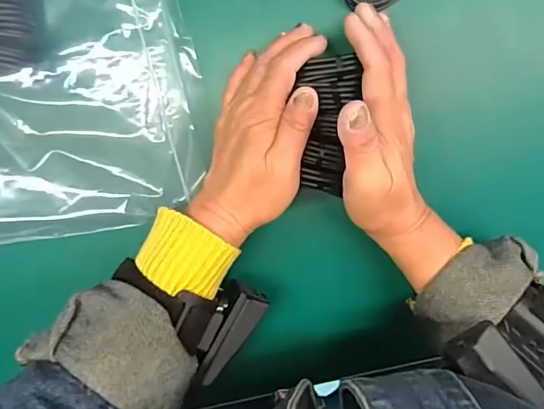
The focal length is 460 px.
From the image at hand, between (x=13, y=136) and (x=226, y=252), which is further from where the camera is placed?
(x=13, y=136)

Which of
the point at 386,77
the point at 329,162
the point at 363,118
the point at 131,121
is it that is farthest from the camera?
the point at 131,121

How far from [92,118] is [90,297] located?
0.453ft

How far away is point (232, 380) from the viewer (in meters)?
0.381

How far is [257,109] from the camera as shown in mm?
284

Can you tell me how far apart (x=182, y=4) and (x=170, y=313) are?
0.210 metres

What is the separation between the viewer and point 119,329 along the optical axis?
0.872 ft

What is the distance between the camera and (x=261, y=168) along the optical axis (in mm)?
277

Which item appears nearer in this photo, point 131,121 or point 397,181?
point 397,181

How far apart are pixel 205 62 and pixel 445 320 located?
0.794ft

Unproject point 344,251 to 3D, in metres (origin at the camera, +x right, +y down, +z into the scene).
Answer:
(0.059, 0.037, 0.375)

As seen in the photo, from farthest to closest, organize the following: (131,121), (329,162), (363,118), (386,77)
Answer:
(131,121) → (329,162) → (386,77) → (363,118)

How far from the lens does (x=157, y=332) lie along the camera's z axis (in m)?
0.268

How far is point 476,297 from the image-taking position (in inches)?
11.03

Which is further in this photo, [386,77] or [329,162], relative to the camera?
[329,162]

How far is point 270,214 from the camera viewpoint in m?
0.293

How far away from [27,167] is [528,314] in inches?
14.08

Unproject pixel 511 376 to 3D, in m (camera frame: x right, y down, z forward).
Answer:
(0.129, 0.091, 0.253)

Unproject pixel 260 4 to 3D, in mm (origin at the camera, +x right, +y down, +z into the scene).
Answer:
(-9, -150, 337)

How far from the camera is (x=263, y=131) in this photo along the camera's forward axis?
0.280 meters

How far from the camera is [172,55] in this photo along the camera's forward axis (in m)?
0.335

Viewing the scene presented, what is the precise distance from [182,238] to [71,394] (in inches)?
3.74

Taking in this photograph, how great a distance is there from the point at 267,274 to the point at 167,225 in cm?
10.2
